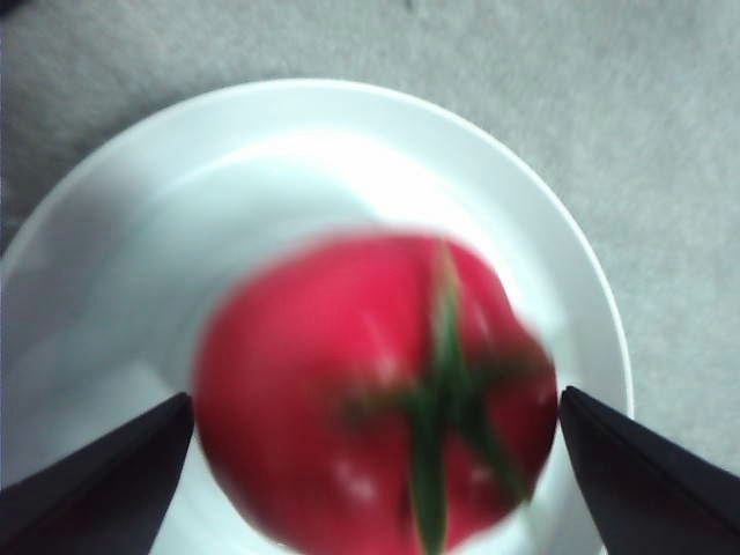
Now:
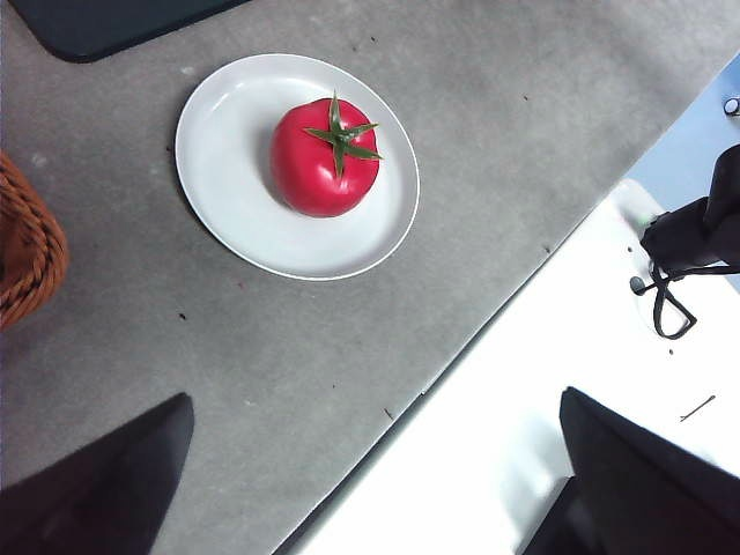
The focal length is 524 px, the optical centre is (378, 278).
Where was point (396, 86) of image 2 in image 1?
[516, 78]
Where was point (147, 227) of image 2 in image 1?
out of view
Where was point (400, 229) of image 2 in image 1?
hidden
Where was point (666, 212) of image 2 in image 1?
out of view
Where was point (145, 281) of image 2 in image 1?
out of view
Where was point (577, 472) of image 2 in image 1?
on the gripper
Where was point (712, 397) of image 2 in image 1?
out of view
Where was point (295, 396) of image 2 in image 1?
out of view
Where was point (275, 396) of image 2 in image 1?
out of view
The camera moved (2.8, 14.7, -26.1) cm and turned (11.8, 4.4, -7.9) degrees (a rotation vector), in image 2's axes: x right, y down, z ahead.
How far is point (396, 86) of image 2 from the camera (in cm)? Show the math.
Match in image 1: (516, 78)
Lens distortion: small
Corrected for the turn = (516, 78) rotated by (-11.8, -4.4, 7.9) degrees = (485, 213)
Disparity in y = 213 − 86 = 127 px
Pixels from centre = 213 − 278 = -65 px
Depth = (focal length × move down − pixels from centre × move ahead) / disparity = (524 × 14.7 − (-65) × (-26.1)) / 127 = (7702.8 − 1696.5) / 127 = 6006.3 / 127 = 47.3 cm
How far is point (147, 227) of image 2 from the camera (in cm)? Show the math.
Match in image 1: out of view, so can't triangulate
Depth by eye ≈ 35.6 cm
